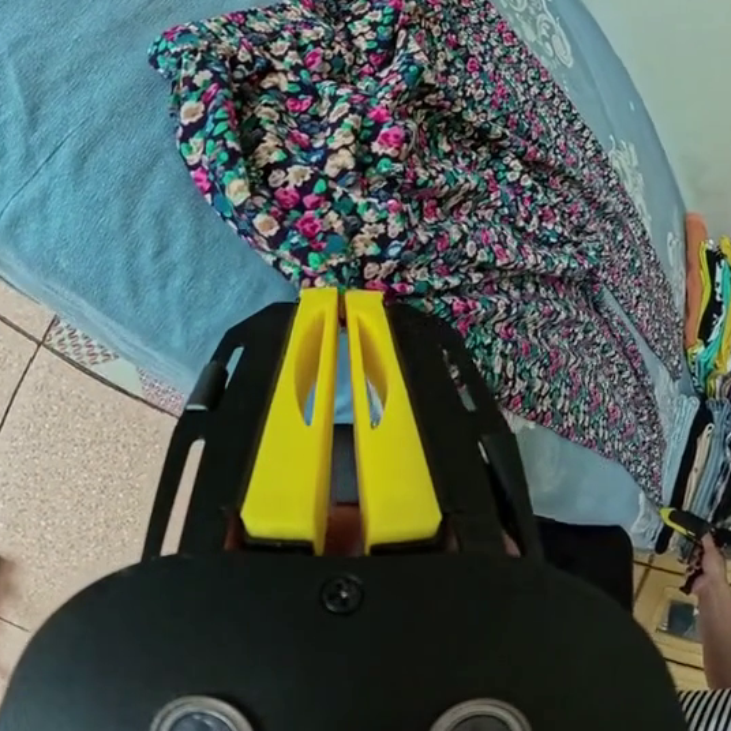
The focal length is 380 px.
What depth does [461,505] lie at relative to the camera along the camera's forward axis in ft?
0.231

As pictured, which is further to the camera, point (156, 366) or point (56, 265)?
point (156, 366)

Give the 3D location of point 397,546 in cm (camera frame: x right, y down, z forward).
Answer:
(0.6, 3.3, 6.8)

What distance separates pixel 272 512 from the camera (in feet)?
0.220

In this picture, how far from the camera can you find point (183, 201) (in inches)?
7.40

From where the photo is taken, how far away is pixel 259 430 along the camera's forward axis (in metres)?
0.079

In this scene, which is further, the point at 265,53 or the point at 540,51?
the point at 540,51

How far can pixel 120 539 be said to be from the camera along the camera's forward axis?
689 mm

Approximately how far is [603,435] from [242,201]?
569 mm

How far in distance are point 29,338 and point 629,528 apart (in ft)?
4.133

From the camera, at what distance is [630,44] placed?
60.4 centimetres

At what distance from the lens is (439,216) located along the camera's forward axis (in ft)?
0.923

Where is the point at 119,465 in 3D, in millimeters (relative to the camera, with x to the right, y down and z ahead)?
(-497, 222, 682)

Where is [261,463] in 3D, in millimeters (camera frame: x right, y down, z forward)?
(-20, 20, 74)

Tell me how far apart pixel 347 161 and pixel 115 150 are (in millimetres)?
139

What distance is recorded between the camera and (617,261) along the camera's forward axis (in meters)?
0.535

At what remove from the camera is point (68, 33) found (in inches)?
5.04

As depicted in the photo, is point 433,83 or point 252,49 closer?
point 252,49

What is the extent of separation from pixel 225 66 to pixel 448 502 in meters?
0.243

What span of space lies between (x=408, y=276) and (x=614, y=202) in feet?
1.795

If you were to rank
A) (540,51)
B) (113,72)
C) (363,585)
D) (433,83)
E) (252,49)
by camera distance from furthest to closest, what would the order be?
(540,51) → (433,83) → (252,49) → (113,72) → (363,585)

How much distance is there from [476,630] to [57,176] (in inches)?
9.95

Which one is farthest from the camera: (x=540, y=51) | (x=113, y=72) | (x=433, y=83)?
(x=540, y=51)
